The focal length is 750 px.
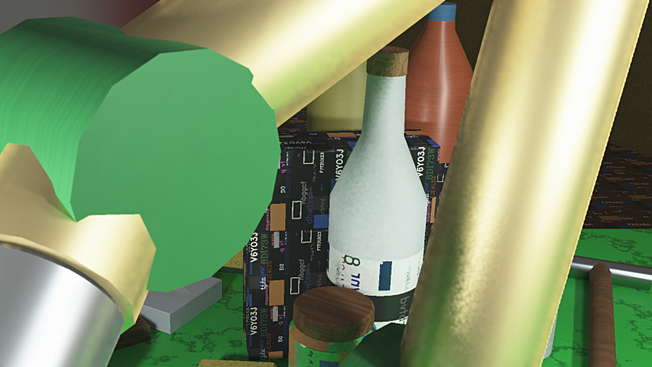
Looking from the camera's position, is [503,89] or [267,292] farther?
[267,292]

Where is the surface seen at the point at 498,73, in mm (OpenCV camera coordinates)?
(81, -52, 355)

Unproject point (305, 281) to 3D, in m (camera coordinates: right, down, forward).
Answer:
(-0.018, 0.088, 0.680)

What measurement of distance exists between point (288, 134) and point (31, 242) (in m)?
0.444

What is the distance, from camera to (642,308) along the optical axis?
0.820m

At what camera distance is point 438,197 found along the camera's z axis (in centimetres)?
78.7

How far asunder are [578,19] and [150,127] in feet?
0.649

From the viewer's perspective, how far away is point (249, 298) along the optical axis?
676 mm

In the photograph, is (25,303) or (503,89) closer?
(25,303)

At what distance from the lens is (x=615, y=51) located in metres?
0.345

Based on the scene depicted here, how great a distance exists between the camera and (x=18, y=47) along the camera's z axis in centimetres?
29.9

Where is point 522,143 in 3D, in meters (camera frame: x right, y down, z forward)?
(0.090, -0.019, 0.347)

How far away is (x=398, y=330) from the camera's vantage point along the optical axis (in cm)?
41.6

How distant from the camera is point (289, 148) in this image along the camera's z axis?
25.13 inches

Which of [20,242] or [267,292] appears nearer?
[20,242]

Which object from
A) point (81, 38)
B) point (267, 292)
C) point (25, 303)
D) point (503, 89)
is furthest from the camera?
point (267, 292)

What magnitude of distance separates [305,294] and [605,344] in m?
0.316

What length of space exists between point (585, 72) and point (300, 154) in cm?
32.8

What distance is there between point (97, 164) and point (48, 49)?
0.217ft

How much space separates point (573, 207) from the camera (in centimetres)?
35.5

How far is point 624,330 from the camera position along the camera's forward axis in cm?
77.3

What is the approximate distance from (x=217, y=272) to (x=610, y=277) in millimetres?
445

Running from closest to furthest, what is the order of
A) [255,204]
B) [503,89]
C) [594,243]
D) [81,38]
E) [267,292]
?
[81,38]
[255,204]
[503,89]
[267,292]
[594,243]
